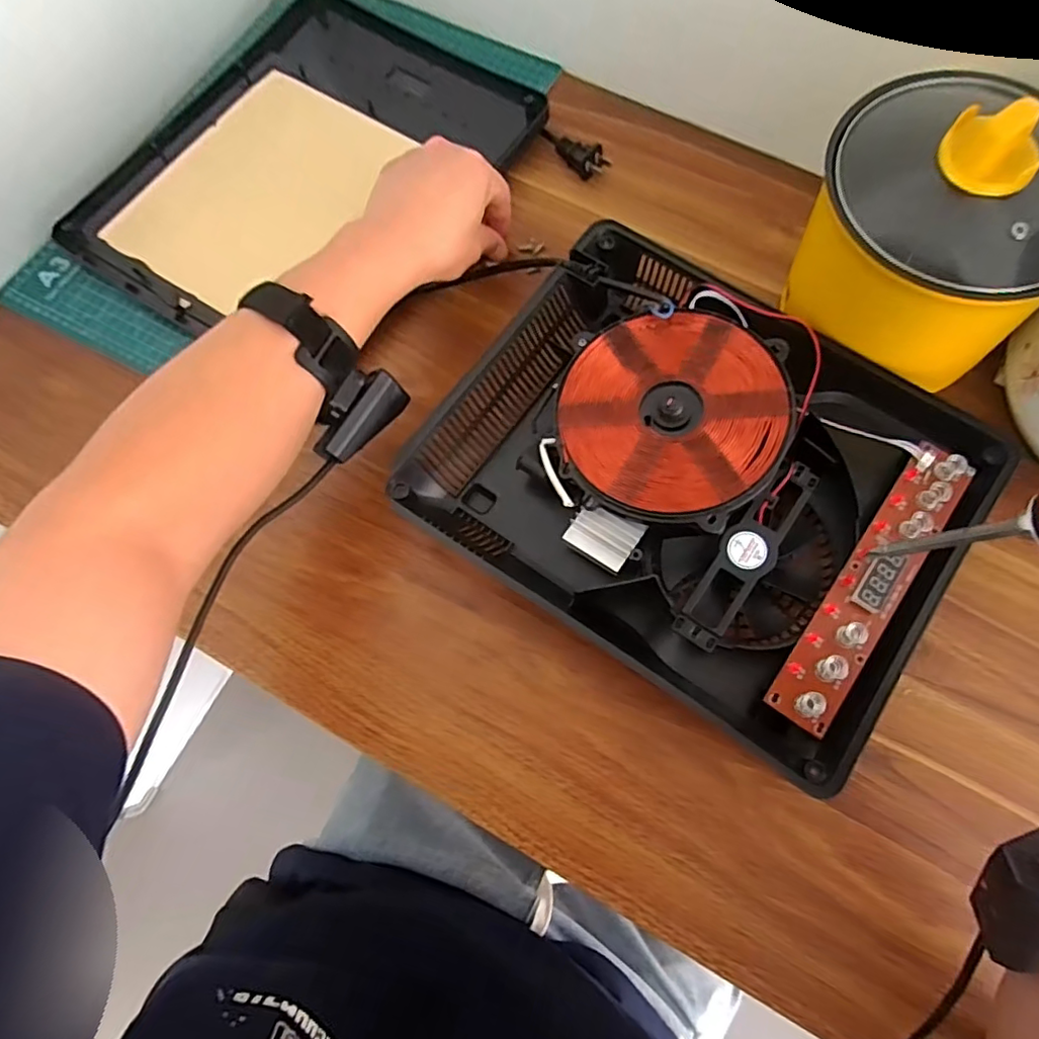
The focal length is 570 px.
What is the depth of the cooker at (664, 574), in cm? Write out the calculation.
Opposite edges: (492, 344), (919, 642)
Actual size ≈ 36.2 cm
Size in the image = √((919 - 492)² + (642 - 344)²) = 521 px
Depth = focal length × actual size / size in the image = 570 × 36.2 / 521 = 39.6 cm
